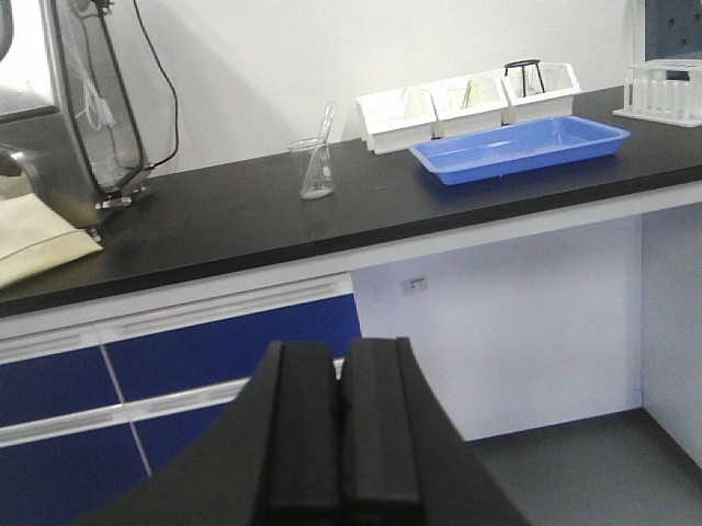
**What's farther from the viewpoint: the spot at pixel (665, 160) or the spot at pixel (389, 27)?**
The spot at pixel (389, 27)

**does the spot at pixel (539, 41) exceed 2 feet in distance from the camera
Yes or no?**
Yes

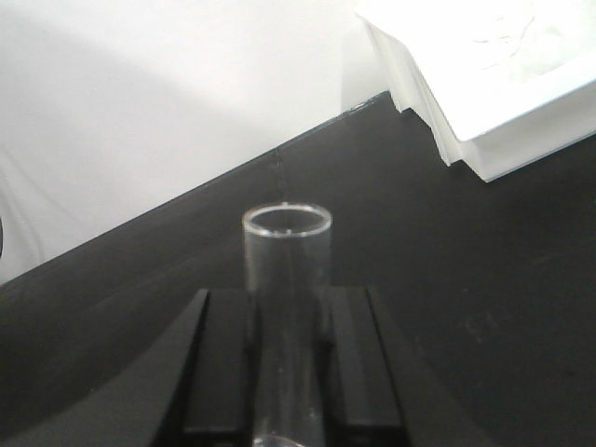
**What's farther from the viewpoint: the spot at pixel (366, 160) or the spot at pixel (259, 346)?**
The spot at pixel (366, 160)

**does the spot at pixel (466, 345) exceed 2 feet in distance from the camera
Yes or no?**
No

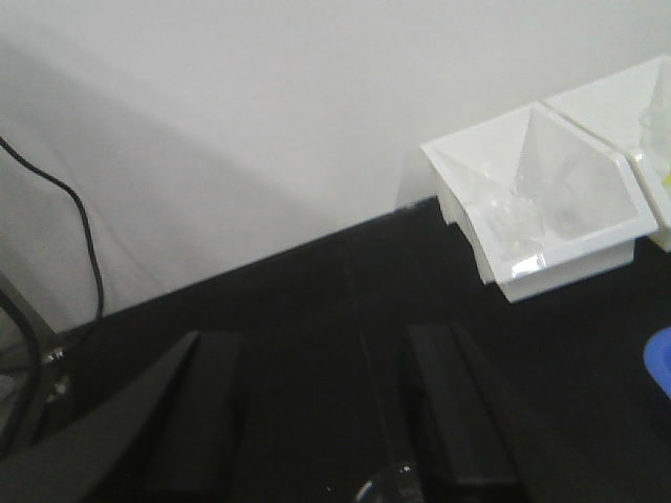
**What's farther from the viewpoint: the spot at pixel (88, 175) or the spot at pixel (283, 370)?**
The spot at pixel (88, 175)

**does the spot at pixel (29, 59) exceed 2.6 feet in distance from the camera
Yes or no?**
No

